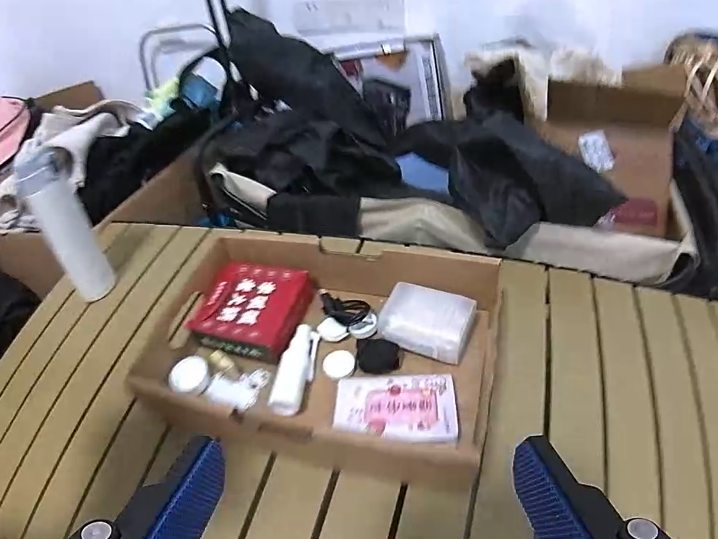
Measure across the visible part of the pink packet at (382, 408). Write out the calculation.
True span ≈ 10.6 cm
Opposite edges: (334, 408), (457, 408)
Apparent span = 457 - 334 = 123 px
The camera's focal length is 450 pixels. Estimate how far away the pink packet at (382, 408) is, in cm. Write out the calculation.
Distance from the camera = focal length * true span / apparent span = 450 * 10.6 / 123 = 38.8 cm
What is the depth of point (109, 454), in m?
0.381
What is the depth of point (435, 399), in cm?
37.9
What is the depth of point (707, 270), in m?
0.459
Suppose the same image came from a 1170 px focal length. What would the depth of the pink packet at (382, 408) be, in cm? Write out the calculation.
Distance from the camera = focal length * true span / apparent span = 1170 * 10.6 / 123 = 100.8 cm
